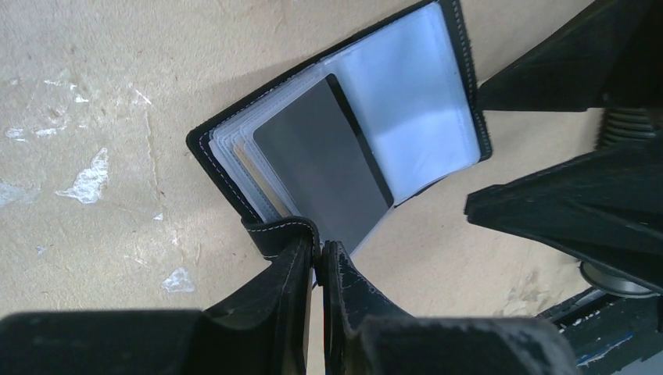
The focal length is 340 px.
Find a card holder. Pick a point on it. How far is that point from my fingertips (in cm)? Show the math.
Where the fingertips would meet: pixel (319, 244), depth ≈ 14.8 cm
Card holder: pixel (381, 93), depth ≈ 18.2 cm
Forward = object depth - fingertip depth = 18.2 - 14.8 = 3.4 cm
Right of the fingertips ≈ 3.2 cm
Down from the fingertips ≈ -7.6 cm
Distance = √(forward² + right² + down²) = √(3.4² + 3.2² + (-7.6)²) = 8.9 cm
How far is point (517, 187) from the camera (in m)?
0.124
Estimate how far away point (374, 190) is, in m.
0.195
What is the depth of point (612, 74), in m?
0.158
